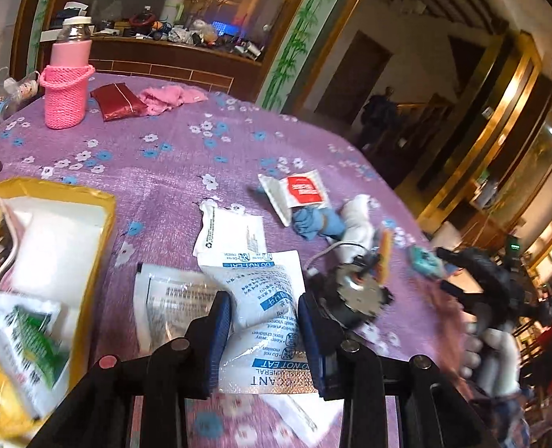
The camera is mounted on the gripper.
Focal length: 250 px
[request] Compute the depth of the white cloth near column 359, row 218 in camera coordinates.
A) 12.9in B) 48.5in C) 20.1in D) 31.2in
[reply] A)
[request] Which is farther out, the pink cloth near column 171, row 96 or the tabletop near column 171, row 170?
A) the tabletop B) the pink cloth
[reply] B)
[request] distance from camera to the yellow-rimmed box near column 109, row 212?
A) 1.4in B) 2.3in C) 6.7in D) 3.9in
[reply] C)
[request] The red label near column 299, row 194 and the dark red pouch near column 118, row 96: distance?
A) 10.3in B) 15.2in C) 22.5in D) 33.2in
[reply] B)
[request] Is pixel column 300, row 100 nearer to the point the photo was taken from than the dark red pouch near column 118, row 96?
A) No B) Yes
[reply] A)
